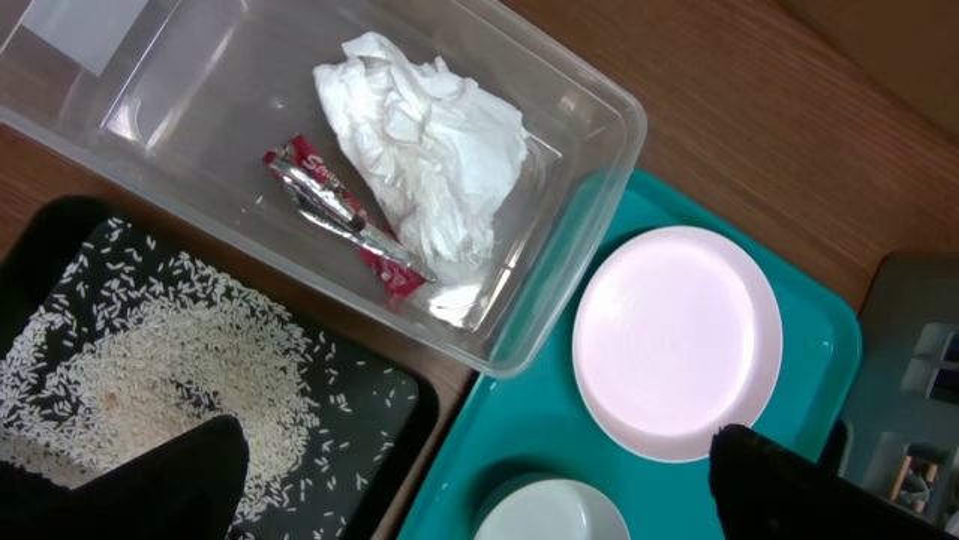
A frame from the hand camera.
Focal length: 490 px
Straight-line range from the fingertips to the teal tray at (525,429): 297 mm.
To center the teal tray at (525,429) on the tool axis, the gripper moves 34 mm right and 204 mm down.
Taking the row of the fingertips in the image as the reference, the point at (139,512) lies below it.
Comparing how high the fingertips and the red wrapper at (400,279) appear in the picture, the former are lower.
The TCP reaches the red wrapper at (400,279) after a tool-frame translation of 57 mm left, 83 mm down and 232 mm forward.
